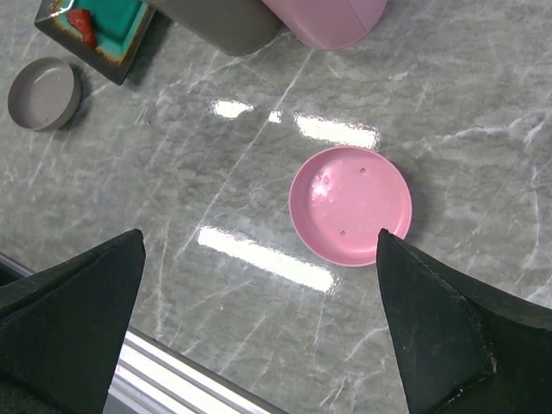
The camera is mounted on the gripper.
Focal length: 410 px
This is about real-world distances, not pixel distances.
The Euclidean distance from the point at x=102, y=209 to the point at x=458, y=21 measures 468 mm.
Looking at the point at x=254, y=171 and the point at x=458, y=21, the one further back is the point at x=254, y=171.
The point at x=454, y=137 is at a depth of 358 mm.
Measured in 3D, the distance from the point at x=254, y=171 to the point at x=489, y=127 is 230 mm.
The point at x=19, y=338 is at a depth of 78 mm.
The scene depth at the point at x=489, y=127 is 347 mm.
